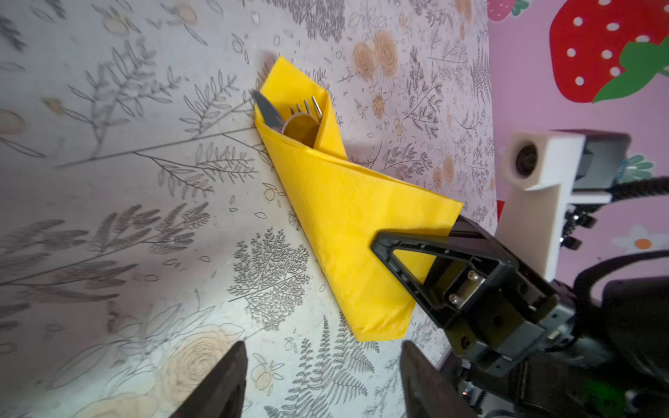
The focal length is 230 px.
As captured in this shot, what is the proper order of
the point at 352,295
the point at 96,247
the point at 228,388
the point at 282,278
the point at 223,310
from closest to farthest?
the point at 228,388 < the point at 96,247 < the point at 223,310 < the point at 282,278 < the point at 352,295

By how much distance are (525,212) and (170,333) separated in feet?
0.745

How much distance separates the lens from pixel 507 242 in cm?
17.6

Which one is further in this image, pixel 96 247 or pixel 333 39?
pixel 333 39

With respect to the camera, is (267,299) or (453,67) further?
(453,67)

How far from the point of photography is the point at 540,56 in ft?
1.493

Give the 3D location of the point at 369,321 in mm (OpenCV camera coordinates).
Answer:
(37, 80, 195)

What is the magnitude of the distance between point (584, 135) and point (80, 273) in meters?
0.255

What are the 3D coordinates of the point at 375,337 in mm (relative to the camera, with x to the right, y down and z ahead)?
(44, 96, 204)

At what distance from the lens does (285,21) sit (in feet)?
0.524

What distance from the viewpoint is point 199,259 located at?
0.128m

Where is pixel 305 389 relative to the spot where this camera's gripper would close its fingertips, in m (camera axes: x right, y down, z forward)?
(-0.014, 0.069, 0.082)

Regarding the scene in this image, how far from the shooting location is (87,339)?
0.327ft

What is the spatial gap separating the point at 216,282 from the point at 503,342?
174 mm

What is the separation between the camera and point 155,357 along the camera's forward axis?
0.378ft

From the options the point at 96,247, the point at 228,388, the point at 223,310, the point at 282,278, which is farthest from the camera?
the point at 282,278

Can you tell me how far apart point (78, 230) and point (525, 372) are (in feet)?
1.507

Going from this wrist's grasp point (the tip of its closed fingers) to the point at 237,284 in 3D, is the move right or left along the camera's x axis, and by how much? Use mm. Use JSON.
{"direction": "left", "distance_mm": 52}

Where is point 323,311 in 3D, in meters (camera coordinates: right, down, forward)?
(-0.002, 0.069, 0.187)

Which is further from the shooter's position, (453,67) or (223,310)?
(453,67)

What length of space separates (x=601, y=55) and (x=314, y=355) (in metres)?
0.643

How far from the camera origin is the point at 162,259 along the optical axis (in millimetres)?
117

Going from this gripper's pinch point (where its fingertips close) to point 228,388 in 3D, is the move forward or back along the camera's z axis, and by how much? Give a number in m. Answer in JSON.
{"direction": "back", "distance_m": 0.020}

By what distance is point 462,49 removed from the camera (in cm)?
37.0

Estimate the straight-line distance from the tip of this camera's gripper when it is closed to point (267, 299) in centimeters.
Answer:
7.1

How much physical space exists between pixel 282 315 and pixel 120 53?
15.6 centimetres

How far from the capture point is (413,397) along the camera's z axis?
0.081 m
